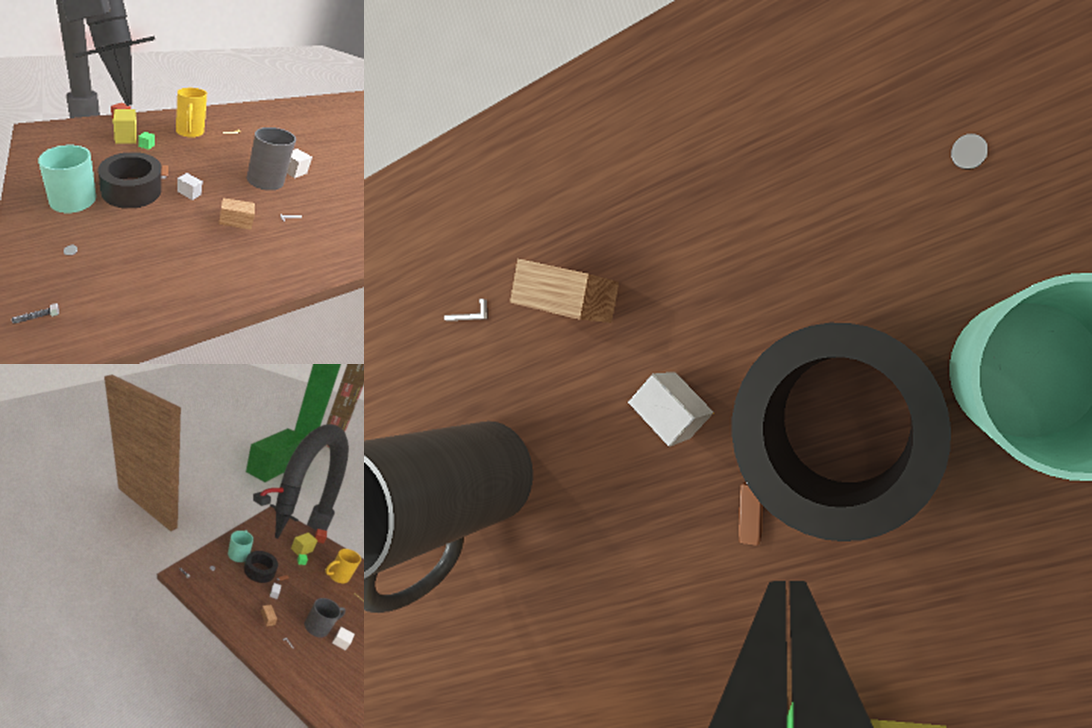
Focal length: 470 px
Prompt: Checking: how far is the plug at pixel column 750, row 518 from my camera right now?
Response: 29.6 centimetres

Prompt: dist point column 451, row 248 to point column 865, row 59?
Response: 31.8 centimetres

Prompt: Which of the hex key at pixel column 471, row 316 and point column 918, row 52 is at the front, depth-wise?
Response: Point column 918, row 52

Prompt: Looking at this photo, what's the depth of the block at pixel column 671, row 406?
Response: 28.5 centimetres

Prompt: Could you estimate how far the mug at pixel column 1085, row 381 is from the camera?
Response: 22.9 centimetres

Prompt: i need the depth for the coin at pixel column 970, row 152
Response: 24.9 centimetres

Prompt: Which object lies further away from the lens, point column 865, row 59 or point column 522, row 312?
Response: Point column 522, row 312

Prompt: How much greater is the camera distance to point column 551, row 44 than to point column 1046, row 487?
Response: 106.4 centimetres

